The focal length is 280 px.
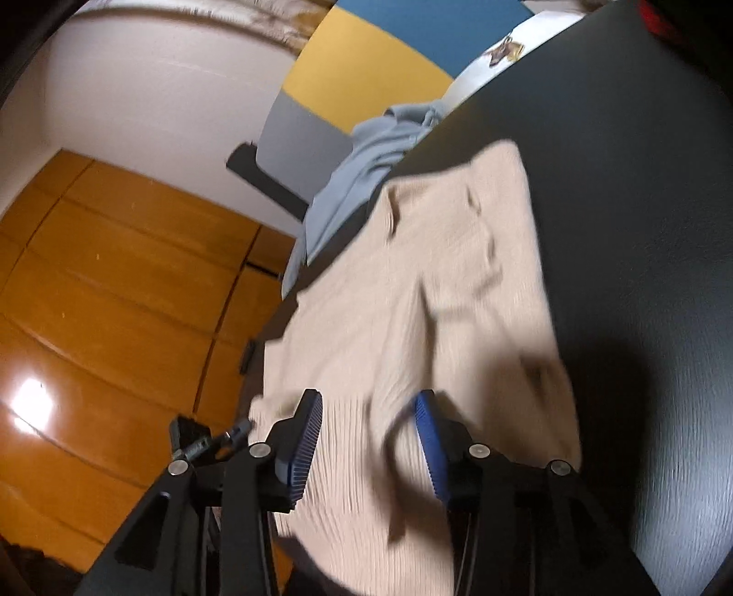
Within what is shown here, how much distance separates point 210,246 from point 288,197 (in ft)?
1.843

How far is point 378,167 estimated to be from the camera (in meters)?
0.659

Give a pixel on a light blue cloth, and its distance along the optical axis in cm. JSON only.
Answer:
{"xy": [367, 156], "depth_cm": 68.8}

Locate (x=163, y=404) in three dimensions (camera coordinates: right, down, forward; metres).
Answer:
(-0.915, 0.370, 1.000)

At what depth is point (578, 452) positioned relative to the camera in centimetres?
8.2

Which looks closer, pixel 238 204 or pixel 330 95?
pixel 330 95

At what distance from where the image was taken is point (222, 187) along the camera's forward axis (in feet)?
4.511

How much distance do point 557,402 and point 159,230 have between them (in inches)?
68.87

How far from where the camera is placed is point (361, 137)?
0.732m

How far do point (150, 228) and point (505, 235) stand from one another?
1.716m

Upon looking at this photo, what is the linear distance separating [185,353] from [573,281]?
140.9 cm

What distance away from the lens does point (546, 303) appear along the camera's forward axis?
0.382ft

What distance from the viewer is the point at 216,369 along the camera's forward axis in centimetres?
119.9

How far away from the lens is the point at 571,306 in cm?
11.1

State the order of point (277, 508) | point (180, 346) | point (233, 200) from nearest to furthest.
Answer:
point (277, 508)
point (180, 346)
point (233, 200)

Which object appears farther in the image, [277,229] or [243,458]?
[277,229]

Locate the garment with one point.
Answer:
[412,298]

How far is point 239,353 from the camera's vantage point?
1285 mm

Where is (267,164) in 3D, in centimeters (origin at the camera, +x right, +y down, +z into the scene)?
(-41.7, -66.9, 101.3)
